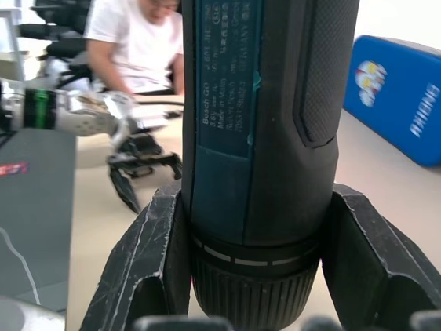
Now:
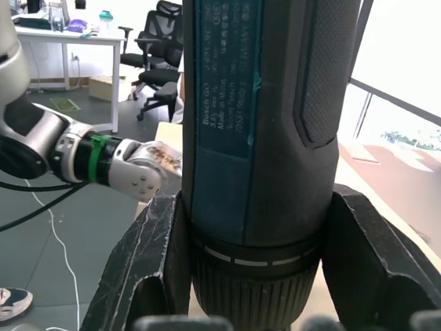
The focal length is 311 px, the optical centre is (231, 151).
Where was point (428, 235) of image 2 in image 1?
hidden
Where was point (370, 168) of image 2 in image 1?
hidden
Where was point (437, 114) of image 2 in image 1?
hidden
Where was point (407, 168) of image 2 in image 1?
hidden
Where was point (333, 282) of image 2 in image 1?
on the gripper
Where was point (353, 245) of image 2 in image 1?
on the gripper
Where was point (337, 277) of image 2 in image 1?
on the gripper
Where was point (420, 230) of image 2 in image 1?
hidden
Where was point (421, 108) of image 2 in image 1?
hidden
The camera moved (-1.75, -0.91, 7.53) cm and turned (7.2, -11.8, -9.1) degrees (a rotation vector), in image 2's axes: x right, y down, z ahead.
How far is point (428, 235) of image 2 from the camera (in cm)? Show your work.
Match in image 1: hidden, so can't triangulate
Estimated depth ≈ 43.5 cm
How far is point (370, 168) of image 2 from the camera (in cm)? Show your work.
Match in image 1: hidden, so can't triangulate
Estimated depth ≈ 63.9 cm
